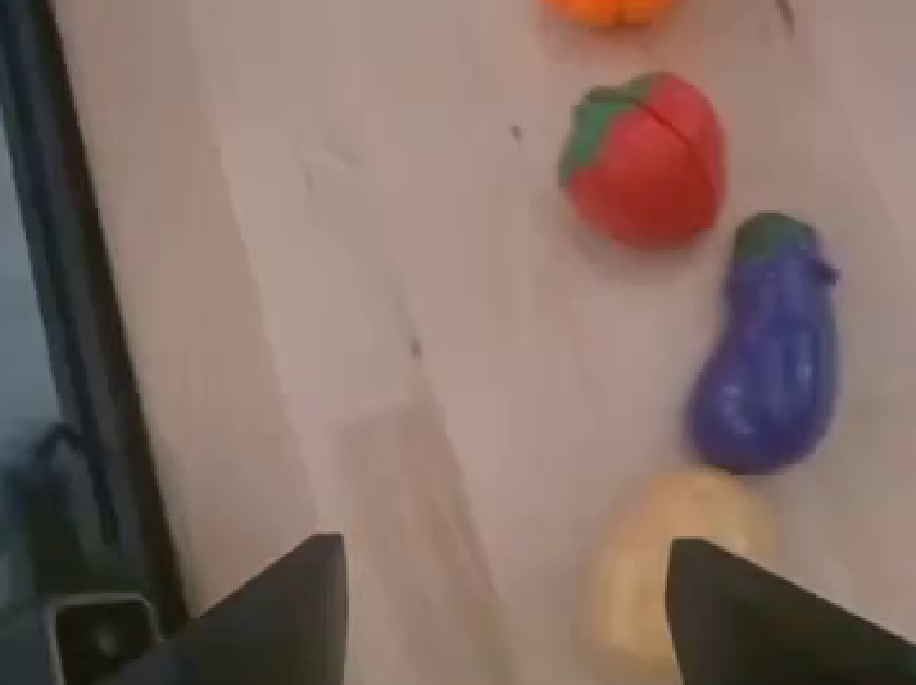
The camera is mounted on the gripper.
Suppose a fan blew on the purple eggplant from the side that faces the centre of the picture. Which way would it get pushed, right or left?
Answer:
right
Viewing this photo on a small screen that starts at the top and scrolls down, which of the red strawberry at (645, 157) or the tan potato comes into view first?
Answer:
the red strawberry
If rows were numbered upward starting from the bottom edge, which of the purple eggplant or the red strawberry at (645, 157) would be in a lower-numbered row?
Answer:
the purple eggplant
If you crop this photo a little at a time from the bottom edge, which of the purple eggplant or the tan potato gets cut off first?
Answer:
the tan potato
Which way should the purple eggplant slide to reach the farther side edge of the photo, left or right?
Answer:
left
